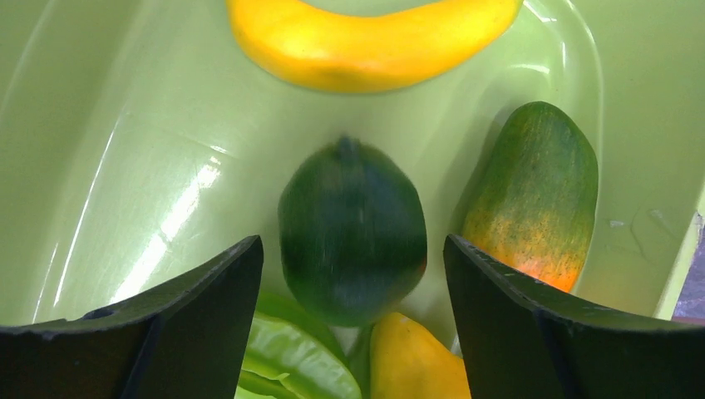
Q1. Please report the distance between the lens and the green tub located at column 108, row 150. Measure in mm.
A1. 161 millimeters

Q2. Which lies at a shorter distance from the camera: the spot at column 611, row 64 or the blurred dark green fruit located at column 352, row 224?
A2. The blurred dark green fruit located at column 352, row 224

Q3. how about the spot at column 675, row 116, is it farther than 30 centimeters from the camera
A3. No

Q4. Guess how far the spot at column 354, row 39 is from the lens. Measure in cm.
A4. 15.6 centimeters

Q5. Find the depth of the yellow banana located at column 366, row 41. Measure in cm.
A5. 15.7 centimeters

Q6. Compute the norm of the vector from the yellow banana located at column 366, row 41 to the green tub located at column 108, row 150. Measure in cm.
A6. 12.5 centimeters

